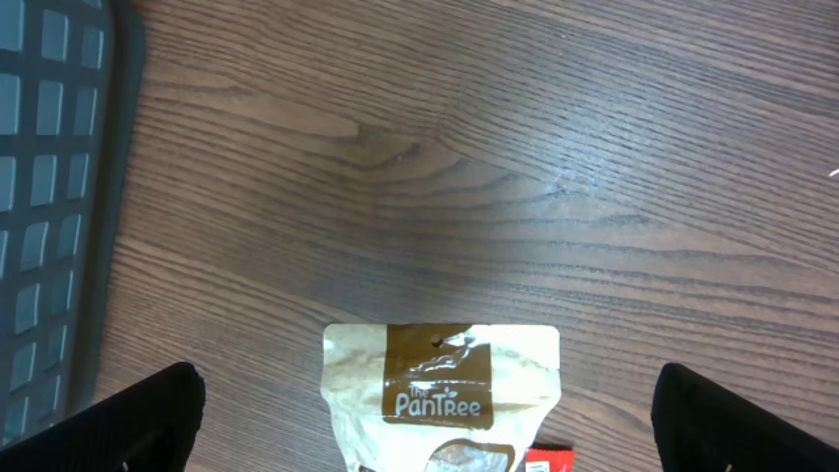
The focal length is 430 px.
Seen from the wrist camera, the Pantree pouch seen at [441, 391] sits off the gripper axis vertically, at 13.6 cm down.
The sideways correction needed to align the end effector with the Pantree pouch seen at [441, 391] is 1.3 cm right.
